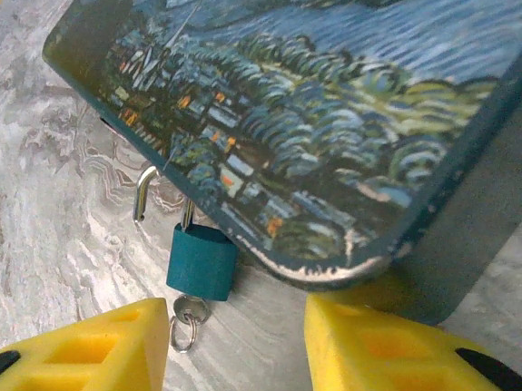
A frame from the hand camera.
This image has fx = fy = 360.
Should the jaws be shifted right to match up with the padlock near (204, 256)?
No
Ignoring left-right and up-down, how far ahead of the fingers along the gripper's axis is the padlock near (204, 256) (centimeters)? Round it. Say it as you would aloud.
Three centimetres
